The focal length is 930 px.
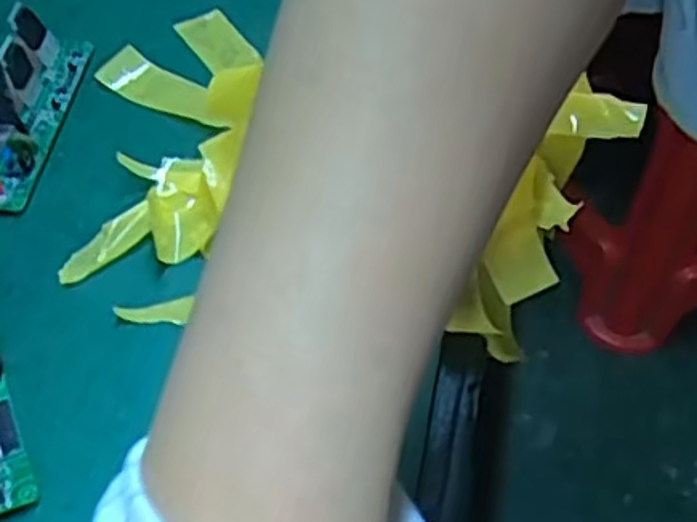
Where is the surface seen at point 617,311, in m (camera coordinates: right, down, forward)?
(0.365, 0.069, 1.259)

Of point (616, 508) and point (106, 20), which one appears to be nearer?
point (106, 20)

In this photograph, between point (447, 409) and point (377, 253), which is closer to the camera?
point (377, 253)

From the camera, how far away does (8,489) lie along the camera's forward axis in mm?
334

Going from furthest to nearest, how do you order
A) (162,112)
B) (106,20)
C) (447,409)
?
(106,20) → (162,112) → (447,409)

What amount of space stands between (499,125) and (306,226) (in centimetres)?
4.5

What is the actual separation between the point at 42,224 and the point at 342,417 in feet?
0.968

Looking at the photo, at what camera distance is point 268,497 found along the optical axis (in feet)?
0.512

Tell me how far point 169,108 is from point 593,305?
3.012 feet

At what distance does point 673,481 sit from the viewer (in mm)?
1152

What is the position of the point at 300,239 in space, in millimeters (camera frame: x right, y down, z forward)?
(-9, -4, 166)

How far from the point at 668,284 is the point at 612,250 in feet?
0.281

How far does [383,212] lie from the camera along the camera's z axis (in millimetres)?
168

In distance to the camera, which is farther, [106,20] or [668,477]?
[668,477]

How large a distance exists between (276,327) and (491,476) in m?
1.031

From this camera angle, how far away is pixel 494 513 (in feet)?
3.636

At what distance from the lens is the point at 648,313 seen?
124.3 cm

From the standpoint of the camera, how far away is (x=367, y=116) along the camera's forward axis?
169 millimetres

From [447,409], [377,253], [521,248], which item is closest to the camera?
[377,253]

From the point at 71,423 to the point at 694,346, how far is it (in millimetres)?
1035

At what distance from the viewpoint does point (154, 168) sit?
43.1cm

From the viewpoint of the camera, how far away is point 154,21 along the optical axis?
0.528 meters

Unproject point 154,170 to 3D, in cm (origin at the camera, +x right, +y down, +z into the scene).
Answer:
(-9.0, -4.2, 43.1)
